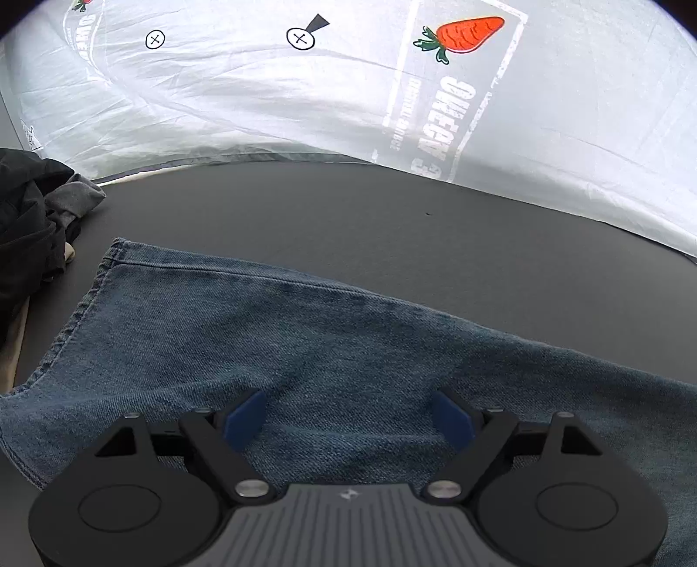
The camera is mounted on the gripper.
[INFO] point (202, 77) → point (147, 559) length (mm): 401
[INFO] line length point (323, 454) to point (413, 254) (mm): 159
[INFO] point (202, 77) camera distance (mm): 261
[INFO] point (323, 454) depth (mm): 129
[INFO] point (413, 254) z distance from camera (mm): 235
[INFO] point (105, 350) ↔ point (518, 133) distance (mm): 384
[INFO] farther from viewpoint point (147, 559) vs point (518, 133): point (518, 133)
